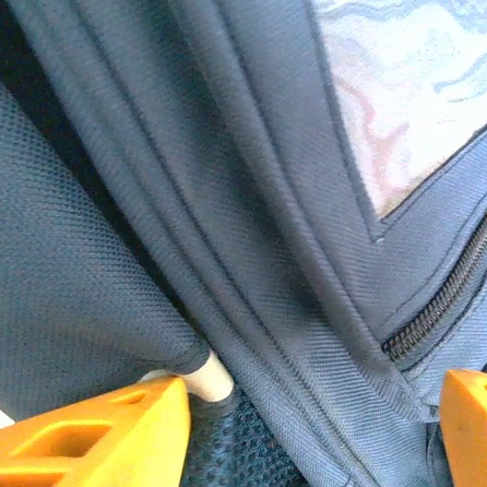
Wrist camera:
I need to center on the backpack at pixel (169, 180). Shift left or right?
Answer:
The answer is left.
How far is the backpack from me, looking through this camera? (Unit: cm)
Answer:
I'd say 7.4 centimetres.
